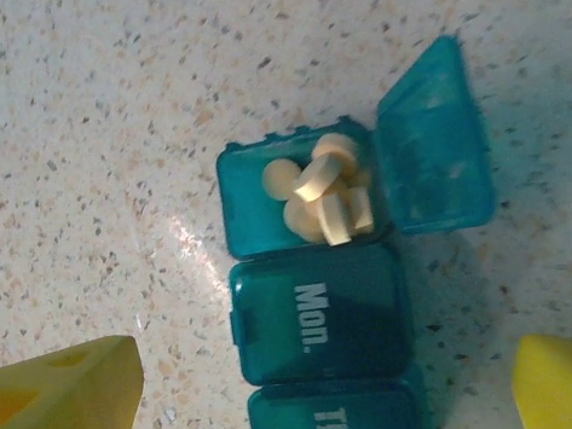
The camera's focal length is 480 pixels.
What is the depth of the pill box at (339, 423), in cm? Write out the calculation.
Real size: about 4.2 cm
Endpoints: (250, 423), (428, 423)
Size in the image = 428 - 250 = 178 px
Distance from the camera = focal length * real size / size in the image = 480 * 4.2 / 178 = 11.3 cm
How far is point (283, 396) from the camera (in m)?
0.112
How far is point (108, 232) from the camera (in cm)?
15.0
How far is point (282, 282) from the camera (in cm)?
11.3
